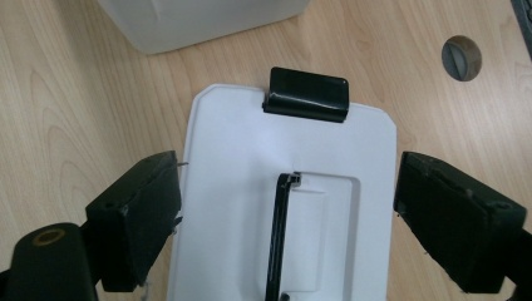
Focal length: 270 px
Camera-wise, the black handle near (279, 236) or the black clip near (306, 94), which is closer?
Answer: The black handle
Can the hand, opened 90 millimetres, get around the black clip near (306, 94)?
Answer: Yes
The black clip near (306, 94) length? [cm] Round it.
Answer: Roughly 6 centimetres
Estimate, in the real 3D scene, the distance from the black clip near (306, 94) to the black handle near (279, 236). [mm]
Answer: Roughly 108 millimetres
